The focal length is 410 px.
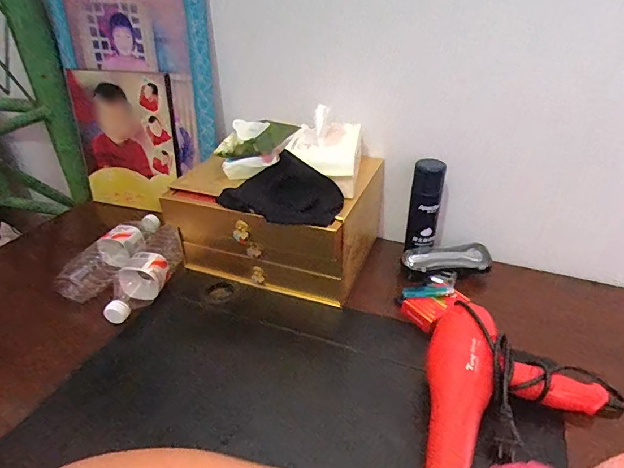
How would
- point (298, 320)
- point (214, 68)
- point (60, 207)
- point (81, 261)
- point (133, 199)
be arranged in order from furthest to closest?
1. point (60, 207)
2. point (133, 199)
3. point (214, 68)
4. point (81, 261)
5. point (298, 320)

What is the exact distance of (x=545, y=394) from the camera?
485mm

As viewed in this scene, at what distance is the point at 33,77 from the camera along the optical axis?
94.4cm

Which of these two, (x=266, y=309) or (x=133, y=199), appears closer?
(x=266, y=309)

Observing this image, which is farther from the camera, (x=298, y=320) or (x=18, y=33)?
(x=18, y=33)

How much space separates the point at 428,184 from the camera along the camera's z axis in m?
0.68

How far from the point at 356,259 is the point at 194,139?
17.54 inches

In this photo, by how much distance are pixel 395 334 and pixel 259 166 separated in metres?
0.34

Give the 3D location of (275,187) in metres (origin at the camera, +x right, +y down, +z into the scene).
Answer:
(-0.054, -0.070, 0.618)

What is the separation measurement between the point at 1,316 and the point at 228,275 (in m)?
0.39

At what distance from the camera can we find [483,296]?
2.427ft

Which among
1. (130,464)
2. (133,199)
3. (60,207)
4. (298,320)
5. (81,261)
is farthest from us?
(60,207)

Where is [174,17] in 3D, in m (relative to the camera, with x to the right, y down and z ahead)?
(-0.249, -0.392, 0.748)

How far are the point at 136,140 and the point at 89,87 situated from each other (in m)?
0.18

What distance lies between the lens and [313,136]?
2.051 ft

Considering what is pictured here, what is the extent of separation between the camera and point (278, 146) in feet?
2.16

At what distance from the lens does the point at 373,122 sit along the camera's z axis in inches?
42.07

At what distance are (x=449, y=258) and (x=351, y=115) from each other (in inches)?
18.81

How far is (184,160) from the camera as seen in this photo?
2.952 feet

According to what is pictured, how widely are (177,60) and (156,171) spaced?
0.806ft

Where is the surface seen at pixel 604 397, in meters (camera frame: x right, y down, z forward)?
(0.346, 0.194, 0.492)

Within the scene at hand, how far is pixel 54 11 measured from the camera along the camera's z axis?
0.81 metres

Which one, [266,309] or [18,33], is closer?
[266,309]
